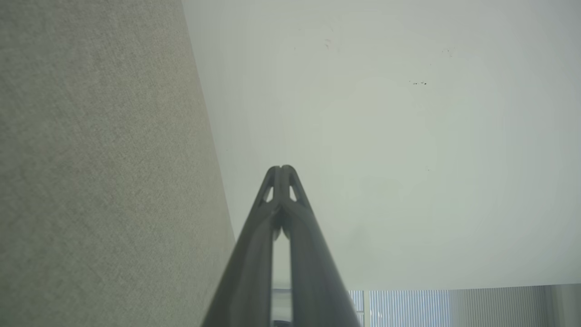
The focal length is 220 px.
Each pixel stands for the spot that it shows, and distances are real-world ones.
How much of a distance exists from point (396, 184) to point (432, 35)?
1.498ft

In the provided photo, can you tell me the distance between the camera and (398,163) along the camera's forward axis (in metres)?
0.702

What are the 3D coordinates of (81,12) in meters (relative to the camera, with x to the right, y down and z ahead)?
(-0.138, -0.095, 0.136)

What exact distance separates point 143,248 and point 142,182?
0.203ft

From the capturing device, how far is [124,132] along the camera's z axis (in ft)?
0.577

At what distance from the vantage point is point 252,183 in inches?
30.00

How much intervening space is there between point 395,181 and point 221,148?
1.910 feet

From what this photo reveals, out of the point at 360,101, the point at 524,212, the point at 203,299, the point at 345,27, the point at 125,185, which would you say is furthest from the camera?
the point at 524,212

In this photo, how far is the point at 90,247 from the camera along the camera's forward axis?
0.481ft

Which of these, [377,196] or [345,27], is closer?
[345,27]

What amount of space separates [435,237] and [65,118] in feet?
3.632

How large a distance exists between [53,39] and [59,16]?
0.016m

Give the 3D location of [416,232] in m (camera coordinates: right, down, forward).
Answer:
(0.522, 0.313, 0.888)

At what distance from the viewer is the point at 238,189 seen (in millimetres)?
779

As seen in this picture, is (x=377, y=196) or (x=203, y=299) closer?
(x=203, y=299)

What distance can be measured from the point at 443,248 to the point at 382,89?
0.760 meters

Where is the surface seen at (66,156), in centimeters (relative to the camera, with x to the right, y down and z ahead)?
(-13.9, 0.0, 13.1)

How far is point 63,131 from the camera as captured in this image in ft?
0.421

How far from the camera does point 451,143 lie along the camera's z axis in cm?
65.3

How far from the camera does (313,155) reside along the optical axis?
0.691 meters

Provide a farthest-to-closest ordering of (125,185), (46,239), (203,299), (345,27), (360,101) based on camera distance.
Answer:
(360,101) > (345,27) > (203,299) > (125,185) > (46,239)

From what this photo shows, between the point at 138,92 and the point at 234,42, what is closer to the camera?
the point at 138,92

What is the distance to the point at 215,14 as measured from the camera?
0.484 m
